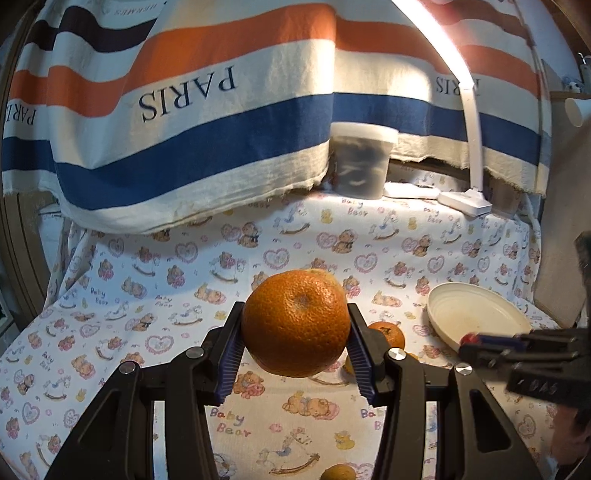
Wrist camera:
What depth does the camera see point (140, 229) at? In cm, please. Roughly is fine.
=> The depth is 24 cm.
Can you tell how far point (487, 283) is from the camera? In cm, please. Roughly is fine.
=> The camera is 35 cm from point (487, 283).
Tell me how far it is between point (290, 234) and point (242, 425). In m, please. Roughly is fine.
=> Straight line: 0.24 m.
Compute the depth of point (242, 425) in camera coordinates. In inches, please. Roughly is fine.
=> Depth: 6 in.
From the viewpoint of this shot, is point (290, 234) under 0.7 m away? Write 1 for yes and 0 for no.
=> 1
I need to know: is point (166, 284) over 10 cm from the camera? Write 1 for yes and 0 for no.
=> 1
